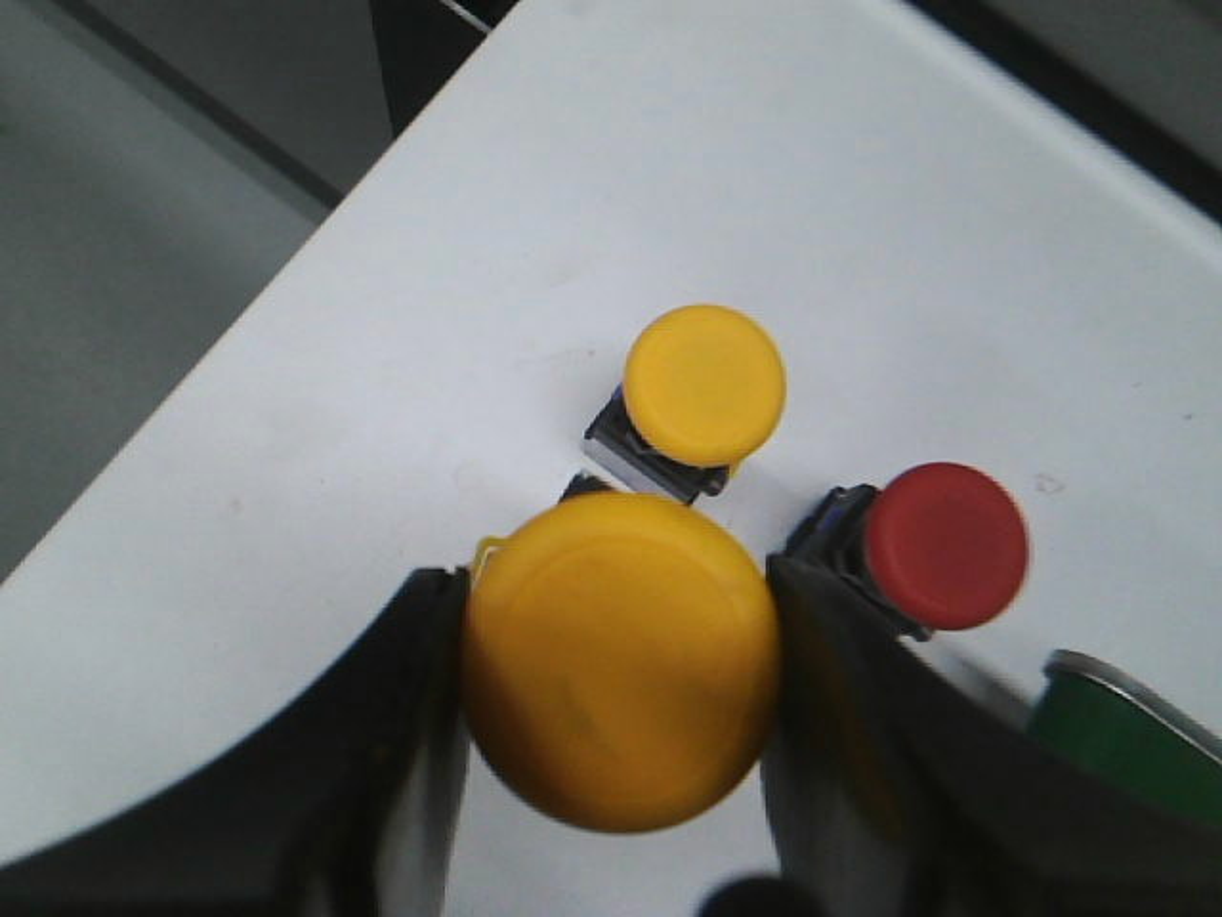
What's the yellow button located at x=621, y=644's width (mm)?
It's about 37mm across.
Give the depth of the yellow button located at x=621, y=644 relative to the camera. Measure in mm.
About 108mm.
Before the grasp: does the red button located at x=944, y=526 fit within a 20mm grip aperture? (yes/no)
no
